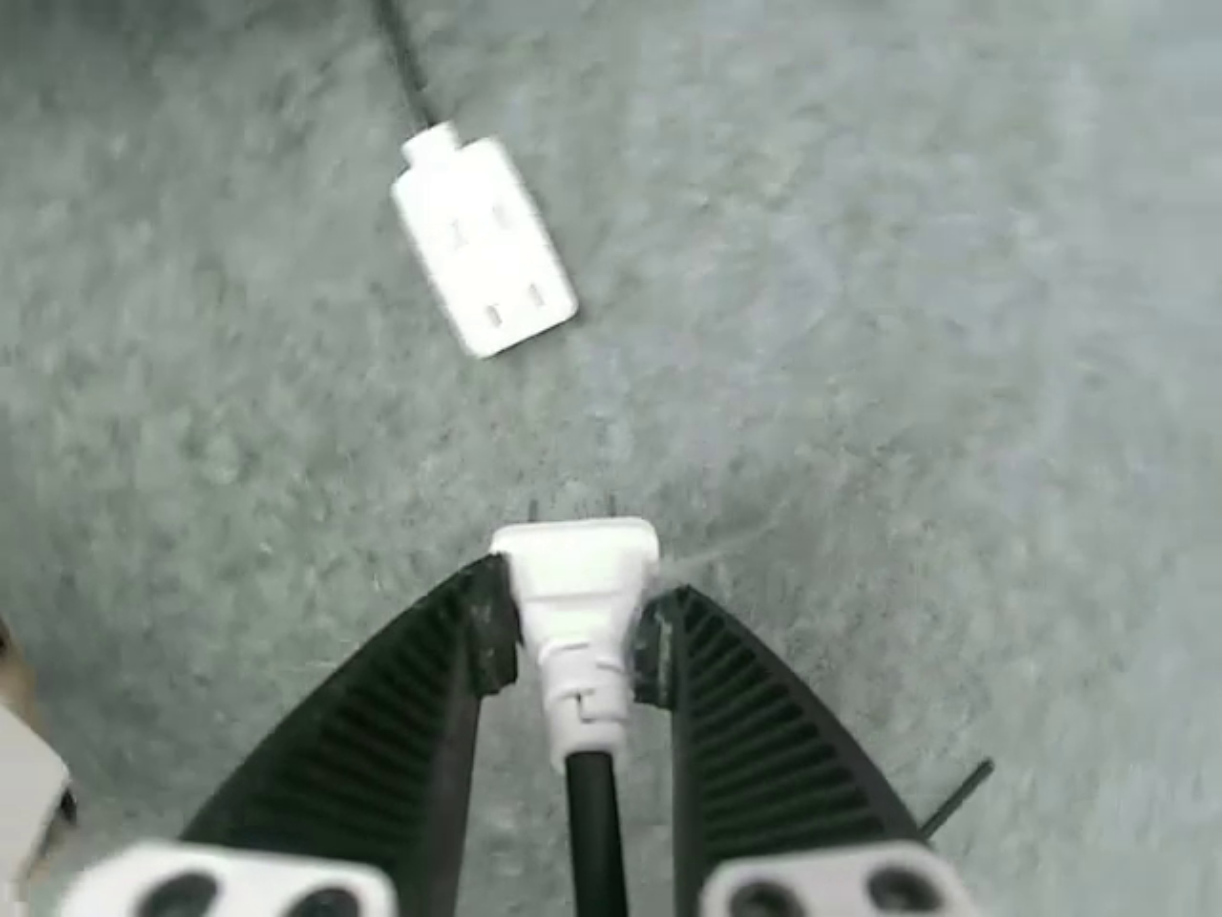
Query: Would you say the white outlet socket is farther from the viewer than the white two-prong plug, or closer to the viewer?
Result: farther
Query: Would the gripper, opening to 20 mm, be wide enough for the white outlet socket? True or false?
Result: False
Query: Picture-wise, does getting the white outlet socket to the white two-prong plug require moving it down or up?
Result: down
